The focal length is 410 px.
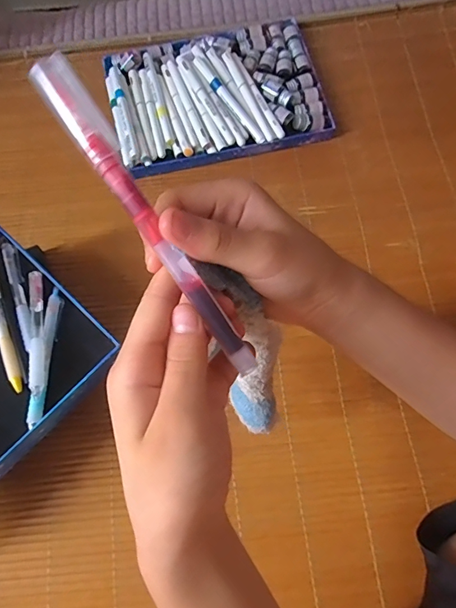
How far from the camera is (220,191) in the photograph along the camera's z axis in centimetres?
18.5

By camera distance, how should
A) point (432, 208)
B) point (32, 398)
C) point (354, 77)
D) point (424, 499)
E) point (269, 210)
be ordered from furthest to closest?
point (354, 77) → point (432, 208) → point (424, 499) → point (32, 398) → point (269, 210)

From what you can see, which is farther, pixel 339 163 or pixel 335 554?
pixel 339 163

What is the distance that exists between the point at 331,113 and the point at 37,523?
0.595 m

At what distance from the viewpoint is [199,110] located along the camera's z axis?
21.37 inches

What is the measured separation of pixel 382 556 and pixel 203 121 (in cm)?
52.3

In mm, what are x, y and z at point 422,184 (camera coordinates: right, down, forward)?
(240, -147, 532)

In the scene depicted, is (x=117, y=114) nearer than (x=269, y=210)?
No

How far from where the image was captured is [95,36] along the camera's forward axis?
644 millimetres

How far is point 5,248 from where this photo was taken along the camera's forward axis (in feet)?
1.383

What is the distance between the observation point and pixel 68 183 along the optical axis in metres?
0.542

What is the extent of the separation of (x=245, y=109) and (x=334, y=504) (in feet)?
1.560

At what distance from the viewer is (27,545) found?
14.65 inches

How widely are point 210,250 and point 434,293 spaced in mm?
398

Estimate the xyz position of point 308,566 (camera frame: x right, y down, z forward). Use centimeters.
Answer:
(7.3, 24.1, 37.3)

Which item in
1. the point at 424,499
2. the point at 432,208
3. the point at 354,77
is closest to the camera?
the point at 424,499

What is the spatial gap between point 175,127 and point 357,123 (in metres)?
0.242

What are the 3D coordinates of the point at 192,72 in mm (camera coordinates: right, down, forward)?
(-47, -298, 550)

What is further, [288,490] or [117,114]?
[117,114]

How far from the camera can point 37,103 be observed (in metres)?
0.577

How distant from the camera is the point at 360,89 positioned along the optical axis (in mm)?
593

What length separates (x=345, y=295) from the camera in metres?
0.202

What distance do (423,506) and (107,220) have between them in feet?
1.508
